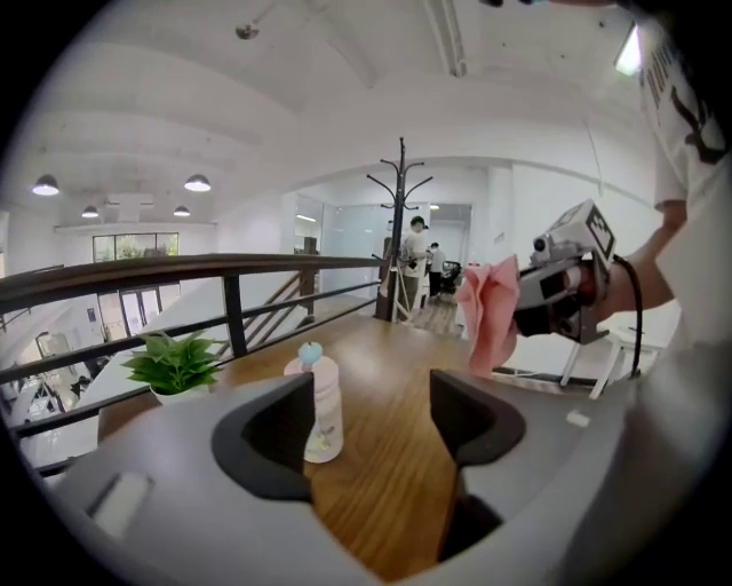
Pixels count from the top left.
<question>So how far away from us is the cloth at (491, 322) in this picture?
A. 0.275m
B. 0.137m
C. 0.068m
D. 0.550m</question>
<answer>B. 0.137m</answer>
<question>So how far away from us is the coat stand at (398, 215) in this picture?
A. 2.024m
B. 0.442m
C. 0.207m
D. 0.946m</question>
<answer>D. 0.946m</answer>
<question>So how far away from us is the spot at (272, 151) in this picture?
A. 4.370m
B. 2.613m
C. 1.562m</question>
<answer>B. 2.613m</answer>
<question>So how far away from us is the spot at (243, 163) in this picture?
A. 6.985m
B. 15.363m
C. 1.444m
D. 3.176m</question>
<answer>D. 3.176m</answer>
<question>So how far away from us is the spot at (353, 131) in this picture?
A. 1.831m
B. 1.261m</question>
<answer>A. 1.831m</answer>
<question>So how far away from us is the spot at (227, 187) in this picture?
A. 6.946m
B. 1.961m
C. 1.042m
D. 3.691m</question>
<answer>D. 3.691m</answer>
